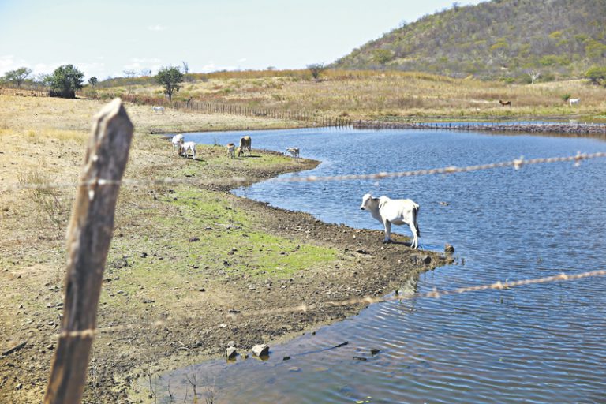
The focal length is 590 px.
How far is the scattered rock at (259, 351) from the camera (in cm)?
1079.7
